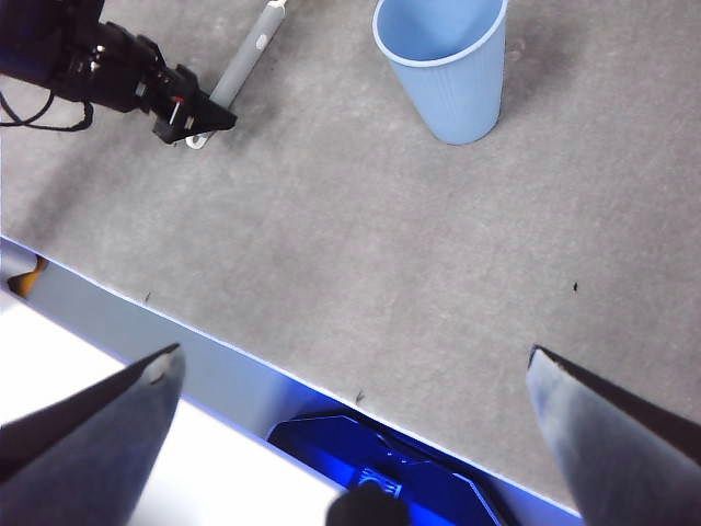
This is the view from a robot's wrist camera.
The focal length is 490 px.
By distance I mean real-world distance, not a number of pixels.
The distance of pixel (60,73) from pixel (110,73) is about 3 centimeters.
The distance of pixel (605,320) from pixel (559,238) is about 6 centimeters.
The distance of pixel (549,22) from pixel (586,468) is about 39 centimeters.
